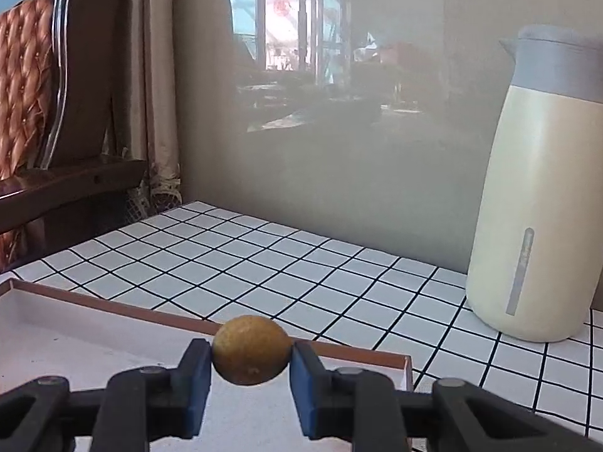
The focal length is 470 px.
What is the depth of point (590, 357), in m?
0.33
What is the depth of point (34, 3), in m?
0.64
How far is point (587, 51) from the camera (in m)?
0.28
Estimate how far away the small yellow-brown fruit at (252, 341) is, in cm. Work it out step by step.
Real span ≈ 2.2 cm
Opposite edges: (241, 386), (259, 316)
Span in pixels = sqrt((259 - 241)^2 + (386 - 316)^2) = 72 px
Distance from the camera = focal length * real span / span in pixels = 470 * 2.2 / 72 = 14.4 cm
